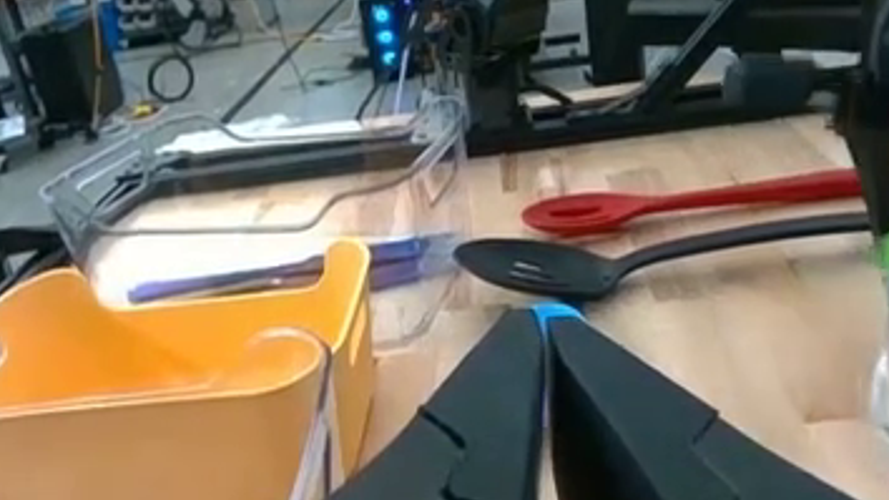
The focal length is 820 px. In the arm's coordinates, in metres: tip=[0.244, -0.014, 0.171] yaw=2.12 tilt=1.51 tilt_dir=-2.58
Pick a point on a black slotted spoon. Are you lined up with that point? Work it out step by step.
Black slotted spoon: pixel (528, 267)
Where the gripper would land if lowered straight down: below the picture
Gap right in the picture ≈ 0.000 m
Gap up in the picture ≈ 0.358 m
Picture right, in the arm's axes = (cos(yaw), sin(yaw)) = (cos(2.12), sin(2.12)) = (-0.522, 0.853)
Picture up, in the arm's axes = (-sin(yaw), cos(yaw)) = (-0.853, -0.522)
Move = gap right × picture right + gap up × picture up = 0.000 × (-0.522, 0.853) + 0.358 × (-0.853, -0.522) = (-0.305, -0.187) m
New position = tip + move = (0.244, -0.014) + (-0.305, -0.187) = (-0.061, -0.201) m
Distance to move = √((-0.305)² + (-0.187)²) = 0.358 m
Lined up (within 0.02 m)? 0.358 ≥ 0.02, so no
